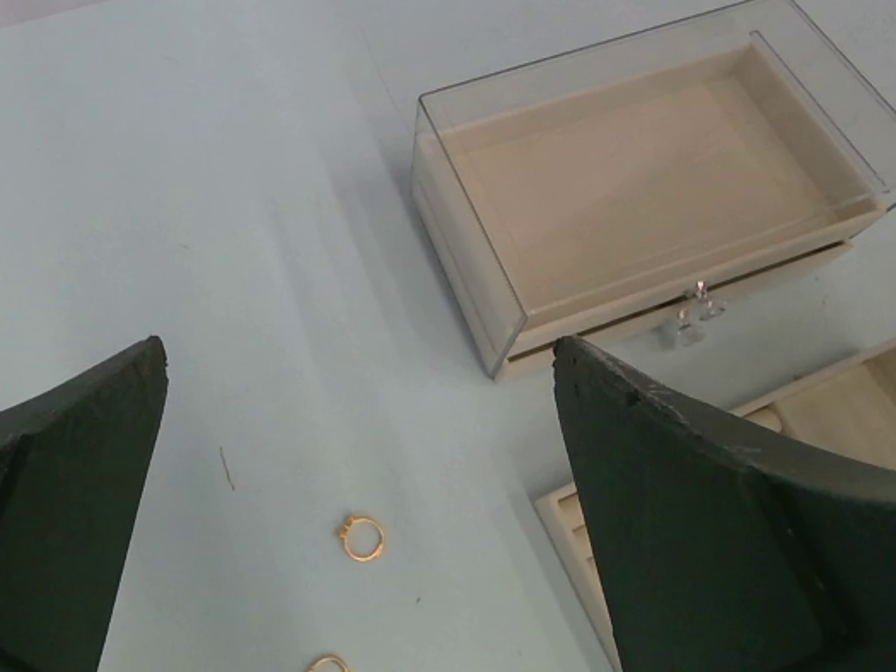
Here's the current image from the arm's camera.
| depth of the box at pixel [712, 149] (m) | 0.410 |
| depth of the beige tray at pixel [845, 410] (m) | 0.379 |
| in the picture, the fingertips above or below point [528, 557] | above |
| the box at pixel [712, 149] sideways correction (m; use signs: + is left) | -0.218 |
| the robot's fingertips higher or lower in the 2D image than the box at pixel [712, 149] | lower |
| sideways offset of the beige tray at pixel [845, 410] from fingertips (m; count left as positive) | -0.279 |
